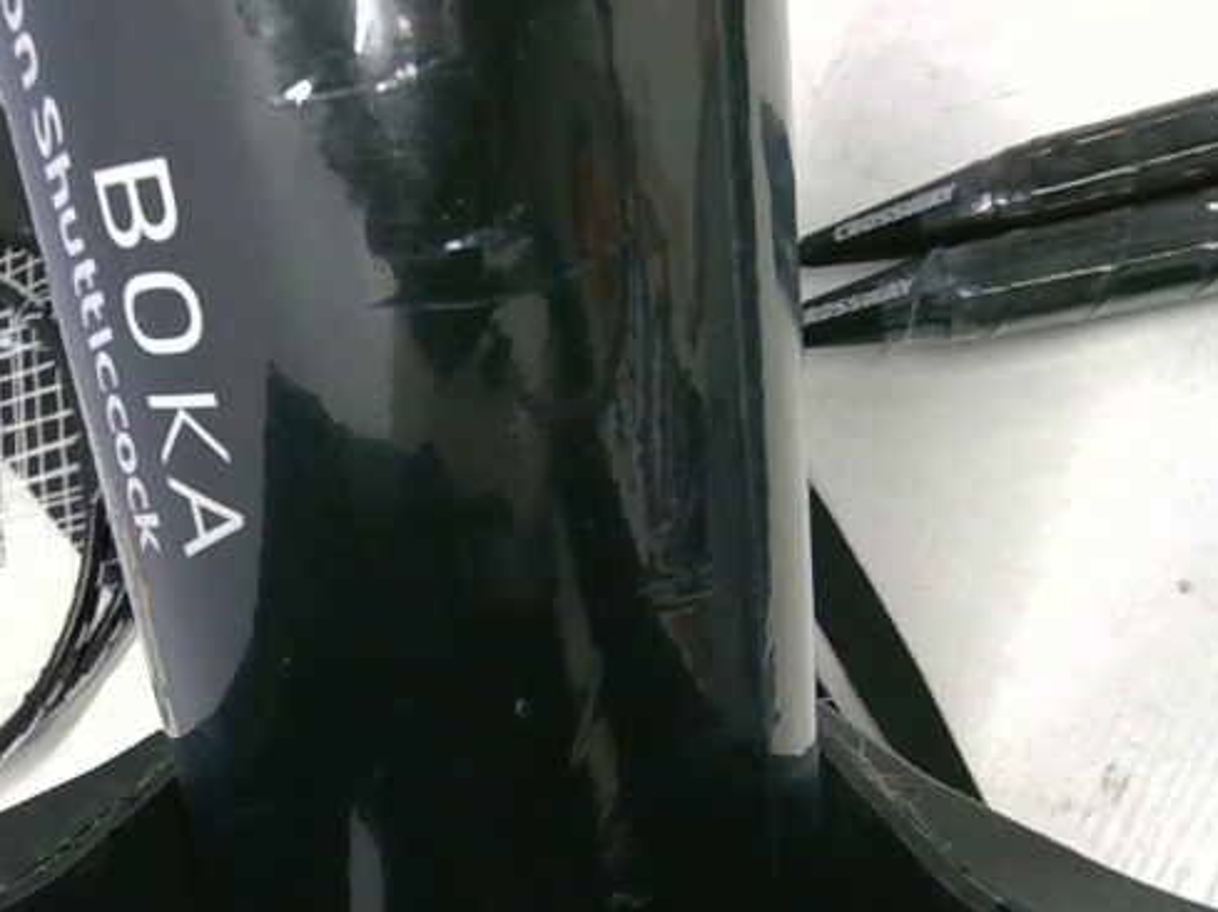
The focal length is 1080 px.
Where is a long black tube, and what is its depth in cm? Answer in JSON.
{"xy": [414, 193], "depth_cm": 7.5}
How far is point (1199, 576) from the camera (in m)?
0.272
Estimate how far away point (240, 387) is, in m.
0.082
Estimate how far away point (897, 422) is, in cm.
30.0
